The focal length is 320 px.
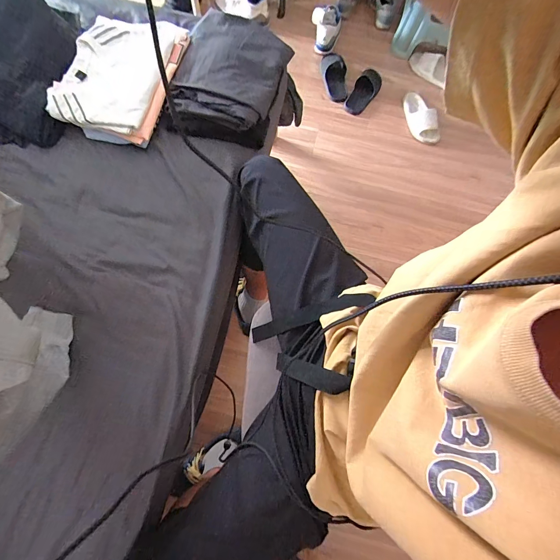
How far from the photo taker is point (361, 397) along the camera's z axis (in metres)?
0.353

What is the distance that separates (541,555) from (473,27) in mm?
291

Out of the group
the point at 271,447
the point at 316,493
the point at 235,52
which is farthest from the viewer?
the point at 235,52

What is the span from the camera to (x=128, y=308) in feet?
2.293

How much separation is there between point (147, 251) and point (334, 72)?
1215 mm

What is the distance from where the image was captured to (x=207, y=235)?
75.5 centimetres

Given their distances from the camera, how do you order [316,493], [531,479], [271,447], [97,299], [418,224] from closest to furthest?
[531,479]
[316,493]
[271,447]
[97,299]
[418,224]

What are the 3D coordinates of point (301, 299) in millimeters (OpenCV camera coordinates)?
(40, 36, 607)

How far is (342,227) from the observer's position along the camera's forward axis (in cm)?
129.2

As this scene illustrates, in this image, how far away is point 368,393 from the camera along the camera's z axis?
13.79 inches

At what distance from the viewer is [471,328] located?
23.3 cm

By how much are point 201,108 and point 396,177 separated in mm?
867

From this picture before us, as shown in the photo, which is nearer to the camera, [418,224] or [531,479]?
[531,479]

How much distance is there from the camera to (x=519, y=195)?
22.0 cm

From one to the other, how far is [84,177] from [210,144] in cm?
31.8

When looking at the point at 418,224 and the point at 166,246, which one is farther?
the point at 418,224

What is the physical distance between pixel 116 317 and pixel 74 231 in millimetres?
236

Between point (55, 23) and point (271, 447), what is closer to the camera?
point (271, 447)

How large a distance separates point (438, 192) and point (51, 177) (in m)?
1.327

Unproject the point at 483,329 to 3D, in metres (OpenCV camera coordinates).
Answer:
(0.143, 0.035, 0.225)

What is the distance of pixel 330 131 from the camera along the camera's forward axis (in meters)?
1.383

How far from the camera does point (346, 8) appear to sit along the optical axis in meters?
1.439

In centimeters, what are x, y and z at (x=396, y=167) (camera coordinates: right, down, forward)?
(48.9, -47.1, 134.8)
